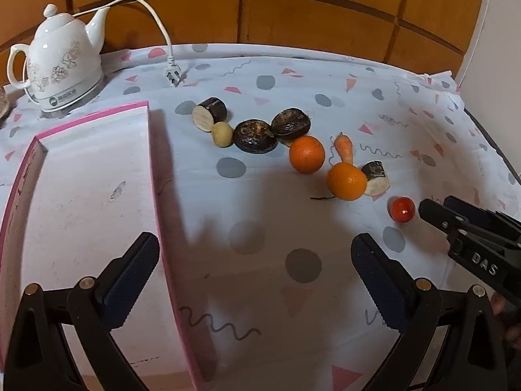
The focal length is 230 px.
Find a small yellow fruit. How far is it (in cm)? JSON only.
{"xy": [222, 132], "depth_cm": 24.6}
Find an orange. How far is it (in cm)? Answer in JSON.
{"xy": [307, 152], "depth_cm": 22.8}
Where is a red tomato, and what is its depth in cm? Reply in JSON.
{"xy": [401, 208], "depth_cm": 20.3}
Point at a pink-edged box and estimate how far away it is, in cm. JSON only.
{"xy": [82, 196], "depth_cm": 19.1}
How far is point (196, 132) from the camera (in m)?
0.269
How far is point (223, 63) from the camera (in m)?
0.415
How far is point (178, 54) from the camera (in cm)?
40.4
